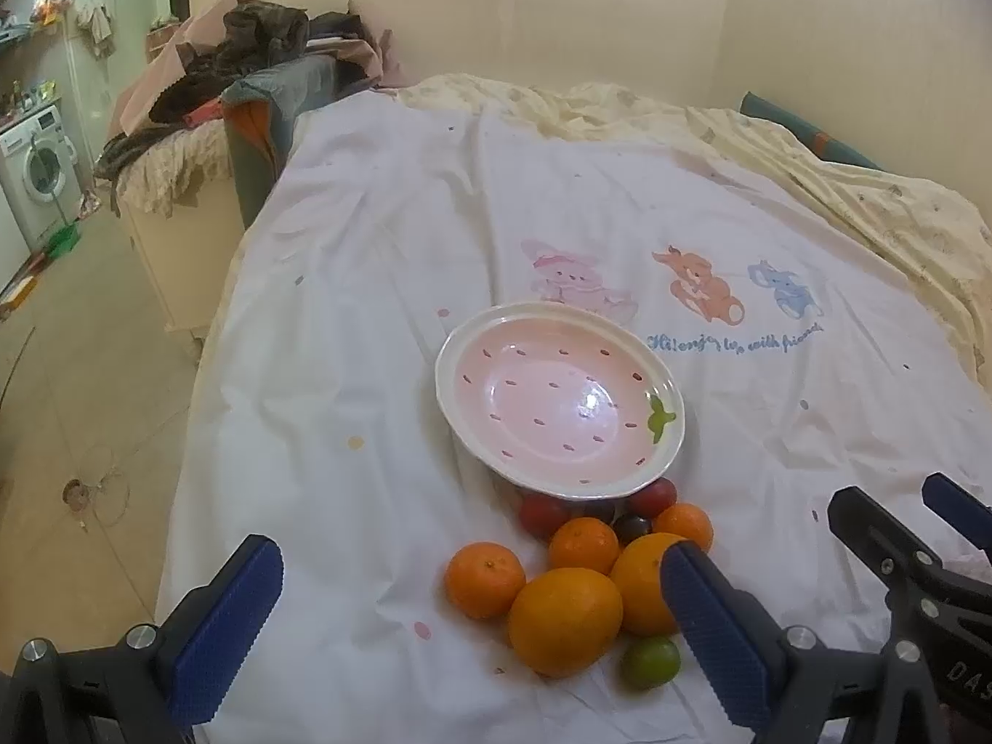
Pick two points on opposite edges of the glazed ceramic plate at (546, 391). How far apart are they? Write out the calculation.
Actual span: about 19.8 cm
Opposite edges: (437, 363), (682, 439)
Span in pixels = sqrt((682 - 437)^2 + (439 - 363)^2) = 257 px
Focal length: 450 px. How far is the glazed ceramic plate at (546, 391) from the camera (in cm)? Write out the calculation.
Distance = focal length * actual span / span in pixels = 450 * 19.8 / 257 = 34.7 cm
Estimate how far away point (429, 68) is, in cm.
121.6
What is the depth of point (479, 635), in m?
0.22
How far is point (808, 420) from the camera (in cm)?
34.8
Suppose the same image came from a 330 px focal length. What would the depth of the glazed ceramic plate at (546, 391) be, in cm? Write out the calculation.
Distance = focal length * actual span / span in pixels = 330 * 19.8 / 257 = 25.4 cm
